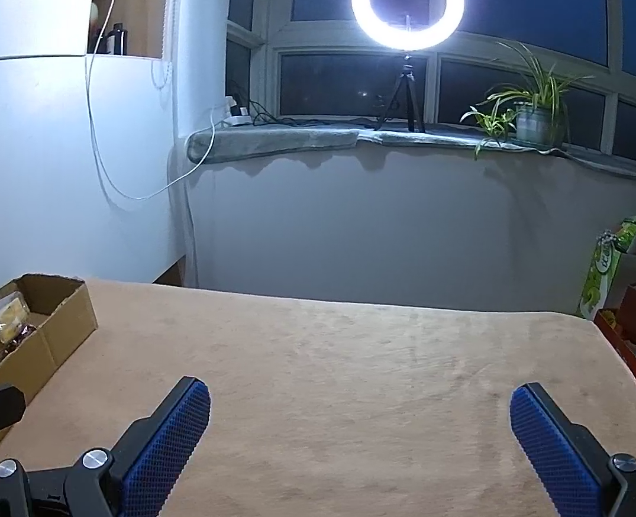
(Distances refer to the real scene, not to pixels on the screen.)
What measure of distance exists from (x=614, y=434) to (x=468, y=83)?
58.40 inches

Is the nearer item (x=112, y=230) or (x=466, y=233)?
(x=112, y=230)

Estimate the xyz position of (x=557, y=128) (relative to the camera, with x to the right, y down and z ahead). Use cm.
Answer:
(54.6, -31.5, 67.4)

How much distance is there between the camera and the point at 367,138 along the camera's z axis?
77.3 centimetres

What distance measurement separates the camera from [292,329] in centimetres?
41.7

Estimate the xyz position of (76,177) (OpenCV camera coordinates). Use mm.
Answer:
(-439, -151, 541)

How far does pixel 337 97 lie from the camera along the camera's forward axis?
1.488m

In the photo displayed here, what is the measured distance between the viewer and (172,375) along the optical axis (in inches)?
13.28

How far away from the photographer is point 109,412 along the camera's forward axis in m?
0.281

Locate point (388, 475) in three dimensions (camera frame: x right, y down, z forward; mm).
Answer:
(49, 161, 231)

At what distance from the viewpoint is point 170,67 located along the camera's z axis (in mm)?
770

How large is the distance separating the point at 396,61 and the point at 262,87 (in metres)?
0.585

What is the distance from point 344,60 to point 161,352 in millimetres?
1450

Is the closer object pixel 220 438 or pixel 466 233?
pixel 220 438

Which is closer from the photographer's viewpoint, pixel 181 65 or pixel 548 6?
pixel 181 65

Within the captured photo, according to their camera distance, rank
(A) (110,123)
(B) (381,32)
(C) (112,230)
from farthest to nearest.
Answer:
(B) (381,32) → (C) (112,230) → (A) (110,123)

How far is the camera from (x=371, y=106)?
4.843ft

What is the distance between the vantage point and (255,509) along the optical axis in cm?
20.5

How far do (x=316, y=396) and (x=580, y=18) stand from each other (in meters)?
1.893

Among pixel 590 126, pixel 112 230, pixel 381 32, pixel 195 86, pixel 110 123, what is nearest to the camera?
pixel 110 123

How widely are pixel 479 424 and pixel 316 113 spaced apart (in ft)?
4.902

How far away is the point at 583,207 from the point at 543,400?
90.2 centimetres

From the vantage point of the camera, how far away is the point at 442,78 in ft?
4.411
